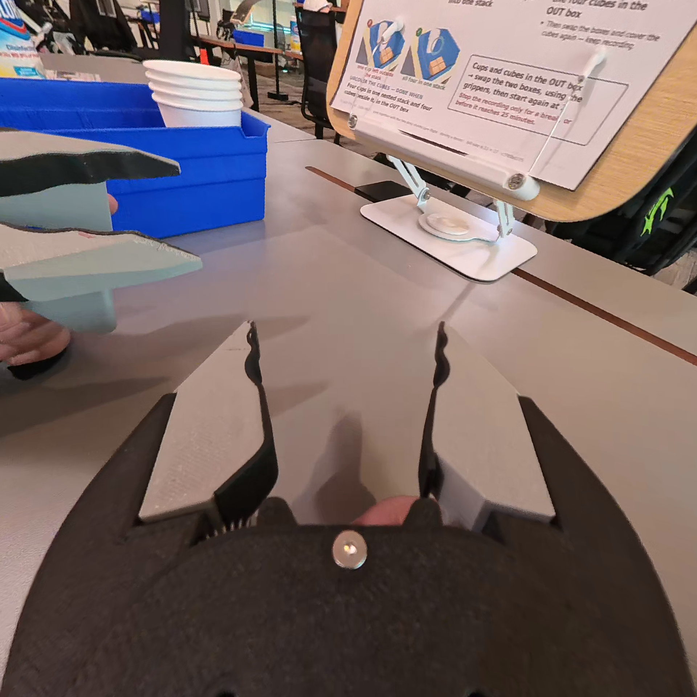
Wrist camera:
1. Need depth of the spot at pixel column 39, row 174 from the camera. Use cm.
14.0cm
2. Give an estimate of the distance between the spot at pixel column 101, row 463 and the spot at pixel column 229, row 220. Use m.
0.292m
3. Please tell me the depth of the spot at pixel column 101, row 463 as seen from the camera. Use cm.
16.2cm
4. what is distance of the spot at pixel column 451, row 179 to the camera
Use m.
0.292m
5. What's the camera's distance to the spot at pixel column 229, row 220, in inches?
14.0in
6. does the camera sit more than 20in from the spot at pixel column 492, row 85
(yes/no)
no
